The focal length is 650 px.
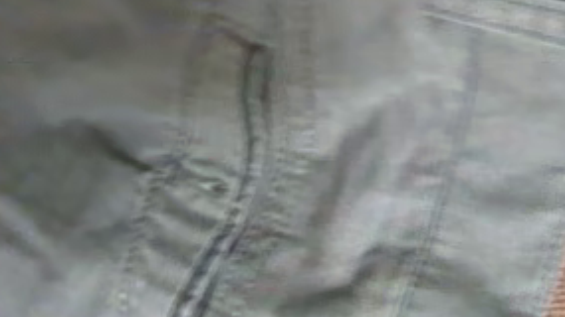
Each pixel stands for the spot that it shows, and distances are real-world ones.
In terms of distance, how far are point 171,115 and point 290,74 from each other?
0.161ft

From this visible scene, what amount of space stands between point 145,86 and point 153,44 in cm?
1.6

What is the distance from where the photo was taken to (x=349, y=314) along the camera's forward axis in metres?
0.222

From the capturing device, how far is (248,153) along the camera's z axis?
23.6cm

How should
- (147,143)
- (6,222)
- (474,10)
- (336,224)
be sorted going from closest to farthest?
(474,10)
(336,224)
(147,143)
(6,222)

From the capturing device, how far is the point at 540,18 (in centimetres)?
19.3

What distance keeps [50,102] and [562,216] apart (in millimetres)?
195

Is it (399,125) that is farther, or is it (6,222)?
(6,222)

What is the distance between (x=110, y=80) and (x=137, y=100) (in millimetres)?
14

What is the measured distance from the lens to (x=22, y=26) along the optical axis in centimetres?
26.9

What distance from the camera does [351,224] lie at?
22.2cm

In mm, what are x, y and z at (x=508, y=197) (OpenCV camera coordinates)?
(74, 13, 202)

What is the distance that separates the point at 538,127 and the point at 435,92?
0.117 ft

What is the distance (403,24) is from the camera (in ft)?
0.690

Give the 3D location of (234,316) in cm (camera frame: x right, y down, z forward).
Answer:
(-1.6, 5.6, 23.8)

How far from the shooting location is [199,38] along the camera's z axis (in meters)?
0.242

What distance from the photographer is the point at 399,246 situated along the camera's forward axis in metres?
0.216

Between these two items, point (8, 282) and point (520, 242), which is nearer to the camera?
point (520, 242)

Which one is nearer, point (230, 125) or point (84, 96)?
point (230, 125)

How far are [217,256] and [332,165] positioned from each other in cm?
5.4

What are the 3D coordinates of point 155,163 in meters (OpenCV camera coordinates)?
(-0.045, 0.002, 0.251)

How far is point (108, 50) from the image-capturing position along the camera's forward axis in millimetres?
256

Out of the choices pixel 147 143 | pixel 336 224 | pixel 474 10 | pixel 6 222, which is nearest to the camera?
pixel 474 10
